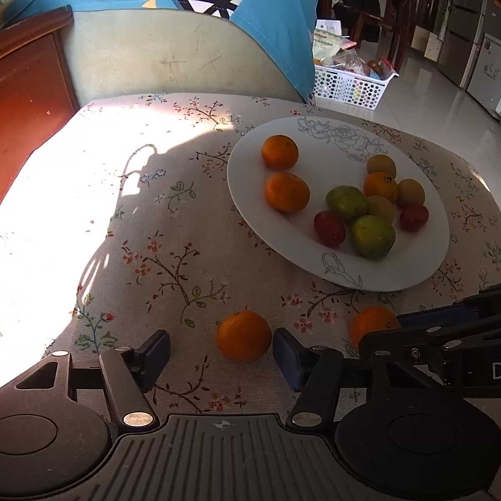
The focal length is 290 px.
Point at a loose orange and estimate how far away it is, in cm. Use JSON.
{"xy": [243, 336], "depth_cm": 14.6}
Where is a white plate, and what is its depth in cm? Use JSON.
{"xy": [422, 246], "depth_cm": 18.9}
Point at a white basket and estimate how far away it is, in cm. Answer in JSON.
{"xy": [350, 87], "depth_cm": 93.4}
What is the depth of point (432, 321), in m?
0.13
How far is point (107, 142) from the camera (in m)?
0.27
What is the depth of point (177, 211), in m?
0.22
